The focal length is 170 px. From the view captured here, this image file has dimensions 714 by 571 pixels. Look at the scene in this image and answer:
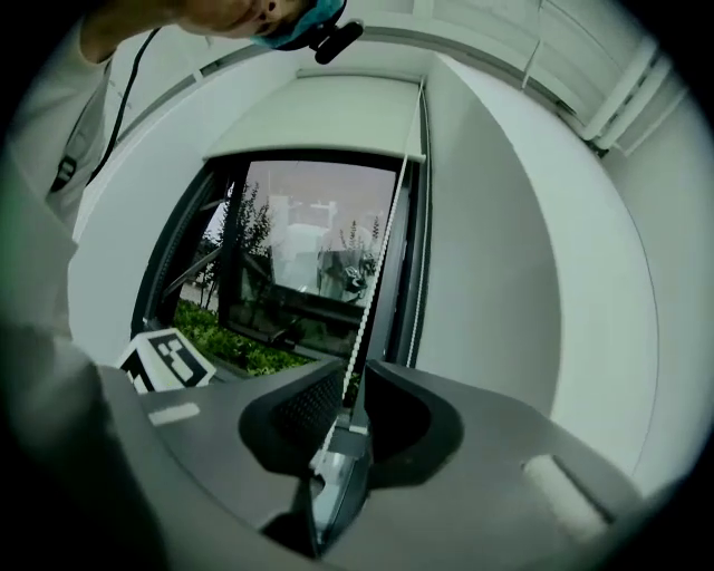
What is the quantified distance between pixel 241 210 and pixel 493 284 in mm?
833

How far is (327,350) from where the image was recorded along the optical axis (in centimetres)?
65.9

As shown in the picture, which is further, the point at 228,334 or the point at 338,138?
the point at 228,334

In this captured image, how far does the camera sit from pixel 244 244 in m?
0.615

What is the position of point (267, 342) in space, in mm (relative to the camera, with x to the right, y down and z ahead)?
(-404, 270, 661)

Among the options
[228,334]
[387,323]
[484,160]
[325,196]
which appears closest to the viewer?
[484,160]

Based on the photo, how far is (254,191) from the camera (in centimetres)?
58.7

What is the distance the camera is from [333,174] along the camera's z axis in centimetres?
57.1

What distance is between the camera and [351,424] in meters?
0.255

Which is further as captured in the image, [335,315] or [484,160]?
[335,315]

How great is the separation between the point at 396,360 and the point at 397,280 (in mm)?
154

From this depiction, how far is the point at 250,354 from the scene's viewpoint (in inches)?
30.27

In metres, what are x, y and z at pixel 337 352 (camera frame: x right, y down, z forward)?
(-0.090, 0.295, 0.658)

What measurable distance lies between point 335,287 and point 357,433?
0.461 meters

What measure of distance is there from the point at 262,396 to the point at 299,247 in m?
0.615

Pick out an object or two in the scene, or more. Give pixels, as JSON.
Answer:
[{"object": "window", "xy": [291, 279]}, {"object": "roller blind", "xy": [324, 118]}]

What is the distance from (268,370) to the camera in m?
0.701

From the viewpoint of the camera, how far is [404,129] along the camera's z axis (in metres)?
0.399
